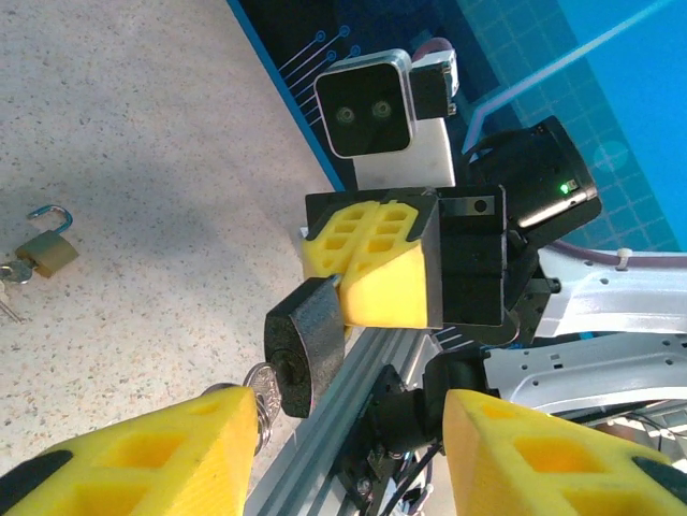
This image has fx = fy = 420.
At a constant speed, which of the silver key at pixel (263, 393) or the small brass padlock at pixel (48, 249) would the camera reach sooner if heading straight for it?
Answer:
The silver key
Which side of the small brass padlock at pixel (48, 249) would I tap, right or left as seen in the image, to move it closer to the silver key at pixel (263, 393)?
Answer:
Left
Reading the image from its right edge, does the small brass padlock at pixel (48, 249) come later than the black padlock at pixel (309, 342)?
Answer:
Yes
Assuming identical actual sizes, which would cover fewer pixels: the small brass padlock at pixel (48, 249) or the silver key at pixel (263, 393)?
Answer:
The small brass padlock
